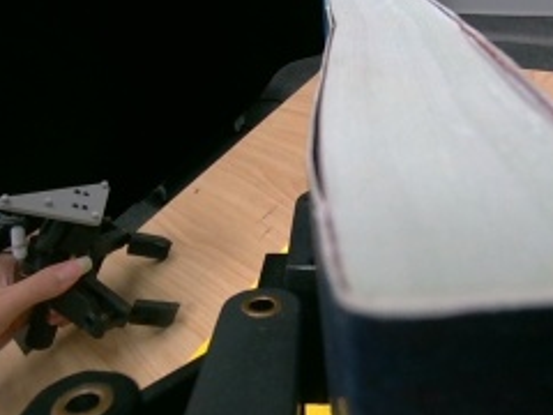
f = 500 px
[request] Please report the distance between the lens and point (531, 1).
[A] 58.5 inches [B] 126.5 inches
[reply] A
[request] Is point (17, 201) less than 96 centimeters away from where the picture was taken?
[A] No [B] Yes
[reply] B
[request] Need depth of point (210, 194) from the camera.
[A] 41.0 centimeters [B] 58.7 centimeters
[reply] B
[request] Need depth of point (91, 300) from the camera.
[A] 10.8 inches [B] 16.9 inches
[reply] B
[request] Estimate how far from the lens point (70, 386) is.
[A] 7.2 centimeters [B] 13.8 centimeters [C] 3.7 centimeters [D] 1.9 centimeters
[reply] A
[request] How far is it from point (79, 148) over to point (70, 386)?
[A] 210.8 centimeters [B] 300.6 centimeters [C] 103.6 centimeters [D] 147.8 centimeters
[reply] D
